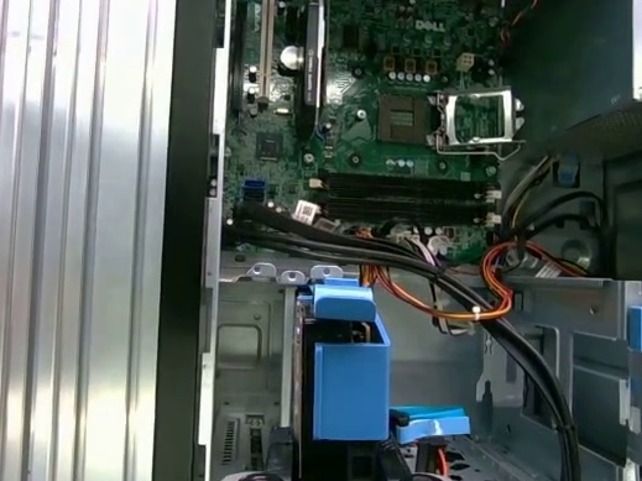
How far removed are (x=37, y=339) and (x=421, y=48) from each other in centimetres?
39.6

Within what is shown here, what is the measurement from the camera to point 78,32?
1.310ft

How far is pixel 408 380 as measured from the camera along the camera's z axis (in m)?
0.420

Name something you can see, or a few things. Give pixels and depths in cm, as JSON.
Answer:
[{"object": "disk", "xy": [350, 371], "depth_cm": 12.5}]

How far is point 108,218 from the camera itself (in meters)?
0.392

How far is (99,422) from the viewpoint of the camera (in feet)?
1.250

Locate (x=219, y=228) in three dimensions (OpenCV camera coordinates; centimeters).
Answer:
(-5.1, -0.6, 24.4)

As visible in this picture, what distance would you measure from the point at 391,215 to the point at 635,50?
0.626 ft

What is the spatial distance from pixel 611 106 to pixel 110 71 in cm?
37.0

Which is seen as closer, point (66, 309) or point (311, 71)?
point (311, 71)

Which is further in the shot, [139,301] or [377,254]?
[139,301]

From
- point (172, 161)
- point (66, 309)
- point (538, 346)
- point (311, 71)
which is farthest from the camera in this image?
point (66, 309)

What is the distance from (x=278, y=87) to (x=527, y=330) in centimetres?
27.2

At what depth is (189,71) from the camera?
0.776 feet

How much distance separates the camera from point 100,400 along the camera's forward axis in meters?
0.382

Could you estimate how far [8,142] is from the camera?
15.18 inches

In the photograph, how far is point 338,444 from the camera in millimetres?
132

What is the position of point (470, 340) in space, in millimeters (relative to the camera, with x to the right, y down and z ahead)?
(131, 88, 430)
